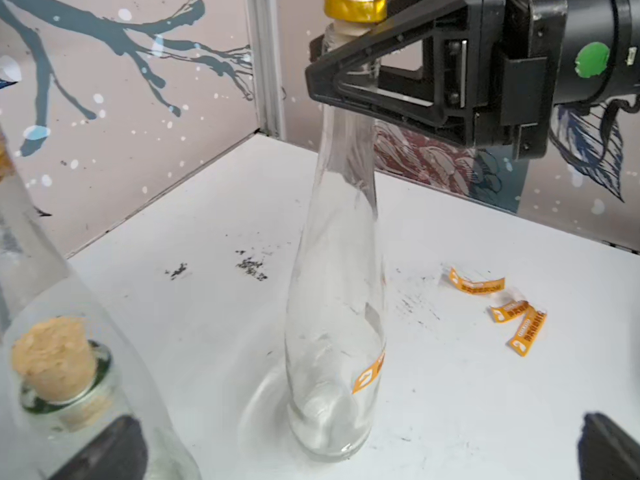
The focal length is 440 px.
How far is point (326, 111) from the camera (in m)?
0.231
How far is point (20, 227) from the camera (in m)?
0.199
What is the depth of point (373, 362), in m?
0.301
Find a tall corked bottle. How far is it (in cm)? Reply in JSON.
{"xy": [82, 380], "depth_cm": 15.2}
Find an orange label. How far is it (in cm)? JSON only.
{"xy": [368, 378], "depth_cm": 30.5}
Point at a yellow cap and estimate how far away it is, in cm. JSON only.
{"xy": [350, 2], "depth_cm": 19.2}
